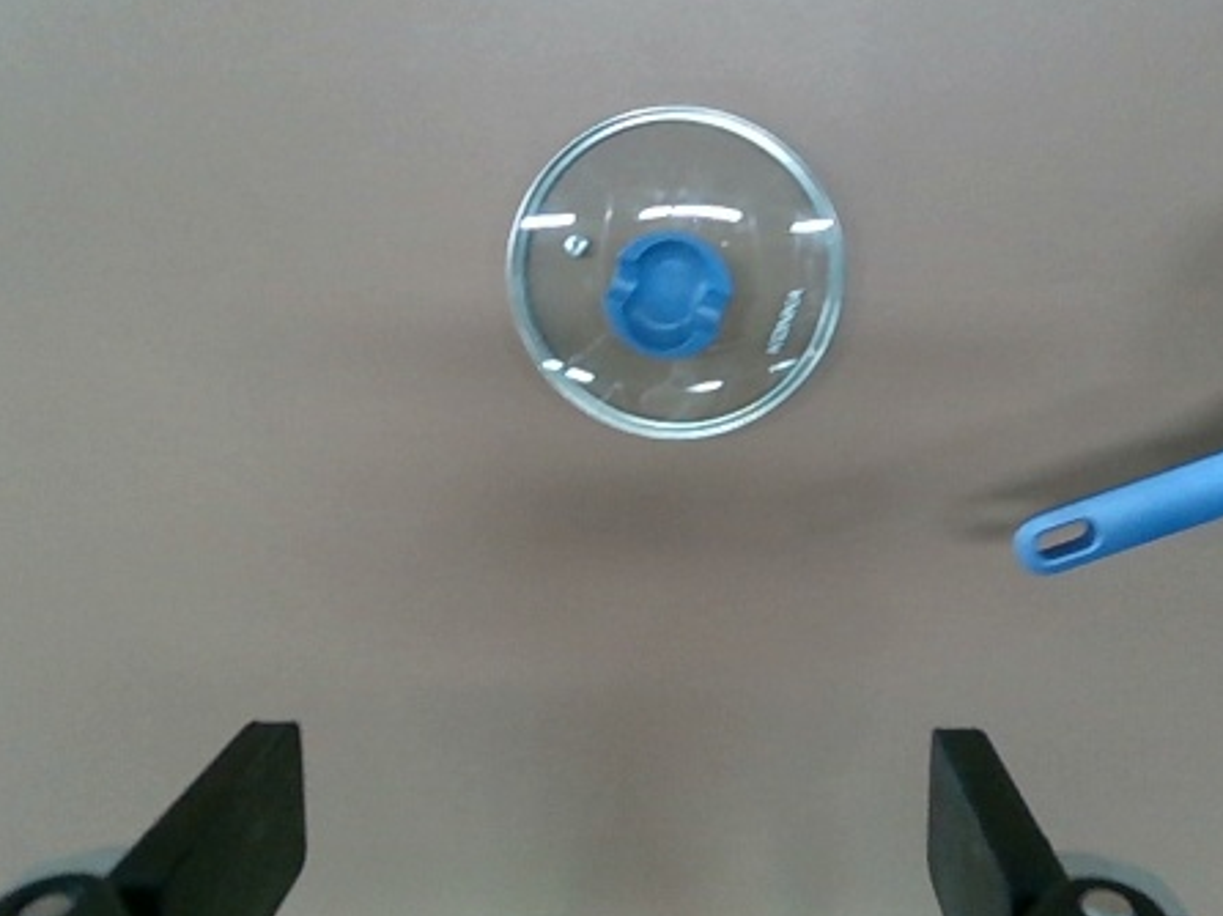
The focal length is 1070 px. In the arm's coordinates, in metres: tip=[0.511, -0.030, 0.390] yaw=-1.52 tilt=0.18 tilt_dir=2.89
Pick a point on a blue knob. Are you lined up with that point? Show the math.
Blue knob: at (670, 292)
Where the gripper would land: (705, 286)
Gap right in the picture: about -0.016 m
Gap up in the picture: about -0.002 m
Picture right, in the arm's axes = (cos(yaw), sin(yaw)) = (cos(-1.52), sin(-1.52)) = (0.051, -0.999)
Picture up, in the arm's axes = (-sin(yaw), cos(yaw)) = (0.999, 0.051)
Move = gap right * picture right + gap up * picture up = -0.016 * (0.051, -0.999) + (-0.002) * (0.999, 0.051) = (-0.003, 0.016) m
Goal = tip + move = (0.511, -0.030) + (-0.003, 0.016) = (0.508, -0.014) m
Distance to move = sqrt((-0.003)^2 + 0.016^2) = 0.016 m
Lined up (within 0.02 m)? 0.016 < 0.02, so yes
